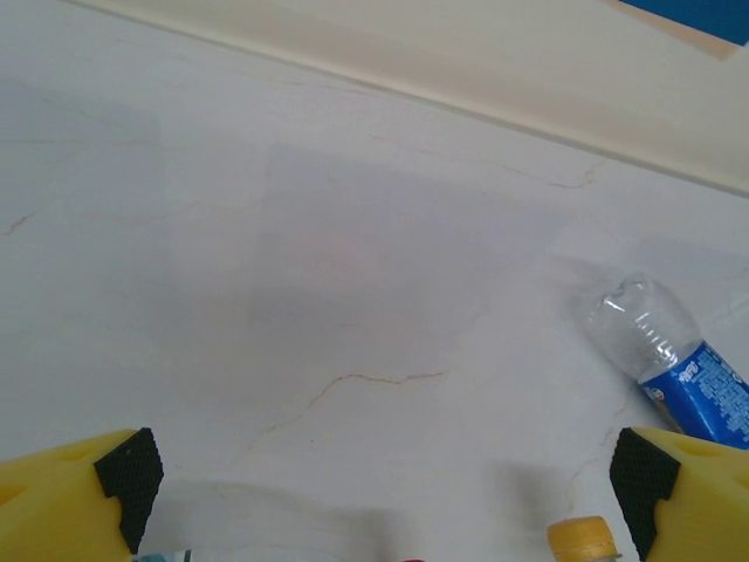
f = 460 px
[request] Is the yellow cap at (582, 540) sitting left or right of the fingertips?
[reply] Right
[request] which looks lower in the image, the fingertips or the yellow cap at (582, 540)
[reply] The yellow cap at (582, 540)
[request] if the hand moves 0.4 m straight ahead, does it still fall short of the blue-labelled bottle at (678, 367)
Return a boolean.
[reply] False
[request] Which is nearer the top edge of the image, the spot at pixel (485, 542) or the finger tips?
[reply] The finger tips
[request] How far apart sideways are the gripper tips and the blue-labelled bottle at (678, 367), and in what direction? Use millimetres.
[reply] Right 189 mm
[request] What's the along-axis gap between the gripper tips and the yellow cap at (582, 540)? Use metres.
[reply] 0.073 m
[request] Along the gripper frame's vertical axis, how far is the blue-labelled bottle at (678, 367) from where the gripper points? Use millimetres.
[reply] Down 103 mm
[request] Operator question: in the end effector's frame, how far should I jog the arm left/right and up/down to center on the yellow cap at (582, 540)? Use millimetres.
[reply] Right 96 mm, then down 134 mm
